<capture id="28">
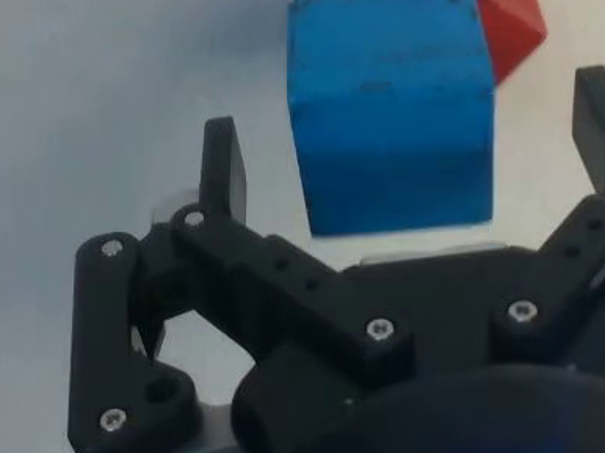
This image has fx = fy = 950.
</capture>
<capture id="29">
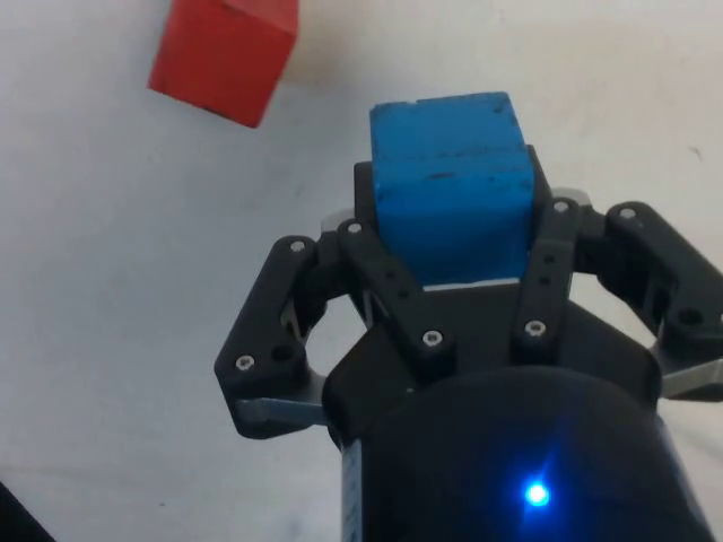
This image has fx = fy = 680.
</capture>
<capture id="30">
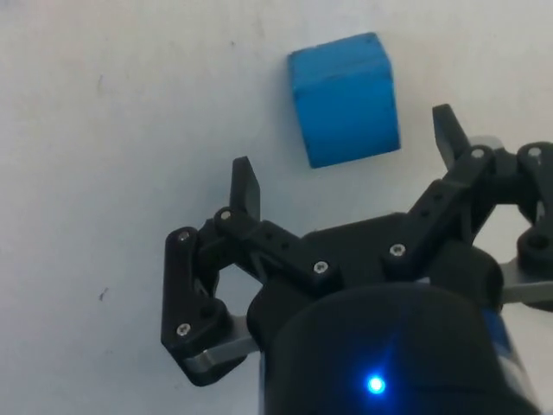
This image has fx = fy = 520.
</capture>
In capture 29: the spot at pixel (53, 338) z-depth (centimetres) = 47.0
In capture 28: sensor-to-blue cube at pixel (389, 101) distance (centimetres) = 22.7
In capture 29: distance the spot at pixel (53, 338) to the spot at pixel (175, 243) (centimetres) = 12.6
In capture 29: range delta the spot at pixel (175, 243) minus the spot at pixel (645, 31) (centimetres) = 7.6
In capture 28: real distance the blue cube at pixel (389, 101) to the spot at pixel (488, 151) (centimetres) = 2.9
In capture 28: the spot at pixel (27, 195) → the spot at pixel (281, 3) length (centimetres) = 13.3
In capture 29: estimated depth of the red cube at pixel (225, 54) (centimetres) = 28.2
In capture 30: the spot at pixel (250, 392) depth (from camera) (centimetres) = 48.8
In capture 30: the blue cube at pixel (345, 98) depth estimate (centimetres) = 26.1
